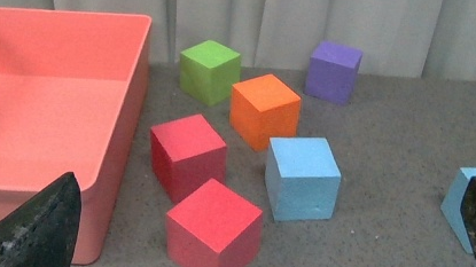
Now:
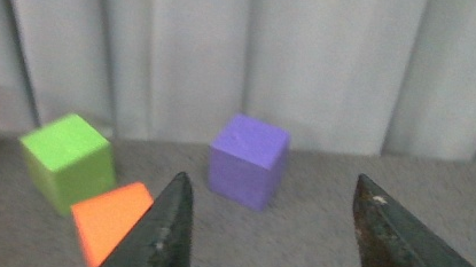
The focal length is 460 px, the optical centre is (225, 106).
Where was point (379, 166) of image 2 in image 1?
[422, 84]
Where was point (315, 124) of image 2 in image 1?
[375, 52]
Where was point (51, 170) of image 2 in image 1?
[208, 67]
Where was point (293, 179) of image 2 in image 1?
[361, 89]
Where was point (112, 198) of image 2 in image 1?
[257, 81]
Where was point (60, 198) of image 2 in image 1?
[210, 91]
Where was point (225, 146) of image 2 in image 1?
[320, 57]
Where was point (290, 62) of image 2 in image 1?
[360, 3]
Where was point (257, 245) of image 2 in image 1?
[346, 122]
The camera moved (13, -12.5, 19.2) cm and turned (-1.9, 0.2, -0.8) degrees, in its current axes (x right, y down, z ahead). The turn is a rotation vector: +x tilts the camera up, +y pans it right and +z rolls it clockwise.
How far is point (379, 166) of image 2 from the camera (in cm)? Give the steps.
In image 1: (422, 84)
Lens distortion: small
Corrected for the turn = (422, 84) rotated by (1.9, -0.2, 0.8) degrees = (421, 71)
Parallax in y = 71 - 166 = -95 px
Pixels from centre = 71 - 106 = -35 px
Depth = (focal length · move down - pixels from centre · move ahead) / parallax = (460 · (-12.5) - (-35) · 19.2) / (-95) = (-5750 - (-672)) / (-95) = -5078 / (-95) = 53.5 cm
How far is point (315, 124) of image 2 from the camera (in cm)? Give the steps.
In image 1: (375, 52)
Lens distortion: small
Corrected for the turn = (375, 52) rotated by (1.9, -0.2, 0.8) degrees = (375, 39)
Parallax in y = 39 - 124 = -85 px
Pixels from centre = 39 - 106 = -67 px
Depth = (focal length · move down - pixels from centre · move ahead) / parallax = (460 · (-12.5) - (-67) · 19.2) / (-85) = (-5750 - (-1286.4)) / (-85) = -4463.6 / (-85) = 52.5 cm
